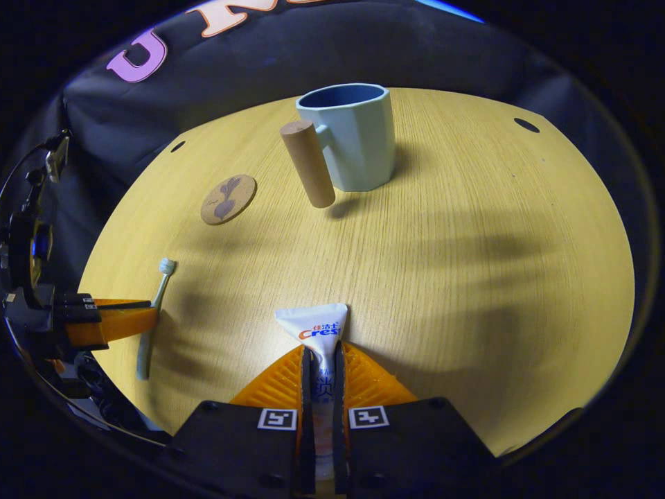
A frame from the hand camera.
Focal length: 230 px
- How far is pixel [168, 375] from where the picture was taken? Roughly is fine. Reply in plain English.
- The range from the camera to pixel [168, 375] is 15 centimeters.
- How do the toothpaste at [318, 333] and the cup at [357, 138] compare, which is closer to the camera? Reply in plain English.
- Of the toothpaste at [318, 333] and the cup at [357, 138], the lower depth value goes to the toothpaste.
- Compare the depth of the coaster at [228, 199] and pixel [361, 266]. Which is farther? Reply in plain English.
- Checking the coaster at [228, 199] against pixel [361, 266], the farther from the camera turns out to be the coaster at [228, 199].
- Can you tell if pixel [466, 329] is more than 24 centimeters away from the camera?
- Nope.
